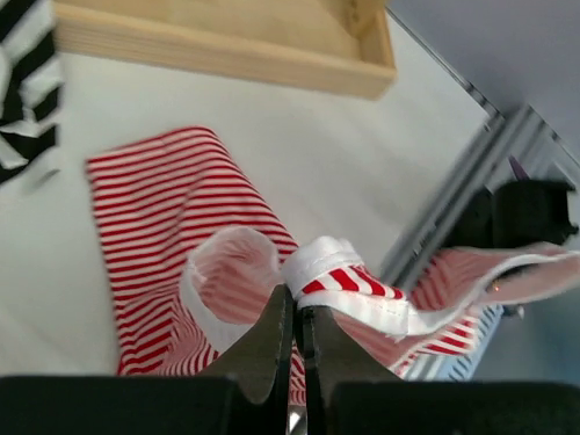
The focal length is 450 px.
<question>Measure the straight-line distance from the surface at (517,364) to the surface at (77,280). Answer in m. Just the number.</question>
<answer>0.509</answer>
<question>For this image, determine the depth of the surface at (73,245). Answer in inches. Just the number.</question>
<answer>16.4</answer>
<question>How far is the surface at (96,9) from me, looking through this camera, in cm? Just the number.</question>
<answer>49.7</answer>
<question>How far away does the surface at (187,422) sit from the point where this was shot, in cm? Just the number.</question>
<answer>3.1</answer>
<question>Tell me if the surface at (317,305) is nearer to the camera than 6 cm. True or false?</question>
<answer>false</answer>
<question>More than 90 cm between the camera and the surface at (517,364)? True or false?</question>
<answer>false</answer>
